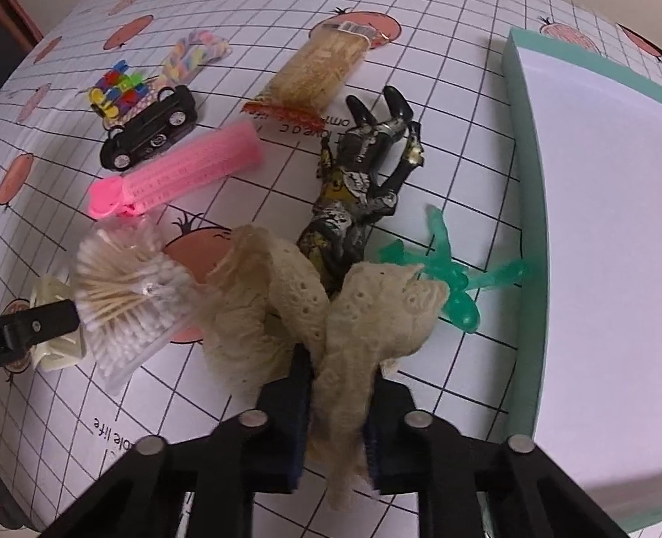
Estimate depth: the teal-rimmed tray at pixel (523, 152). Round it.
15 cm.
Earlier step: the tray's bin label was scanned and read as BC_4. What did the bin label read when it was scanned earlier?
BC_4
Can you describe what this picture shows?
A black two-jawed gripper holds a cream eyelet fabric item over a grid-patterned tablecloth scattered with small objects, including a toy car, an action figure, a pink case and a bag of cotton swabs, beside a teal-rimmed tray.
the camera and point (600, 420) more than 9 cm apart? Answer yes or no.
Yes.
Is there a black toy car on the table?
Yes, a black toy car is on the table.
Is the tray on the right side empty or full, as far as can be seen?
Empty in the visible part
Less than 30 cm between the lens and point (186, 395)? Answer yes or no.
Yes.
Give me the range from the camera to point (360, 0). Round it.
23 cm.
